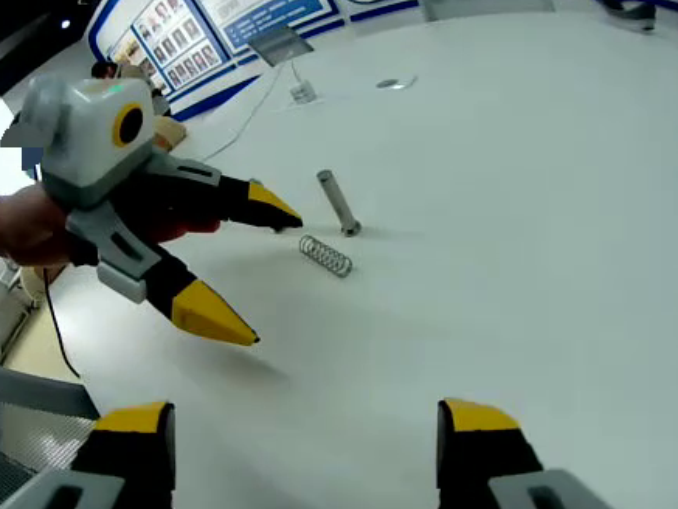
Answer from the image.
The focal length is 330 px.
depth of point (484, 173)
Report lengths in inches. Its depth is about 10in.
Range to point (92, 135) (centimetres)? Somewhere near 12cm.
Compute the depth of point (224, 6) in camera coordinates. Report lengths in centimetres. Close to 206cm.
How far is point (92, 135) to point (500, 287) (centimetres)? About 24cm.
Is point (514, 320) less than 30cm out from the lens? yes
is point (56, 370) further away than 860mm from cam yes
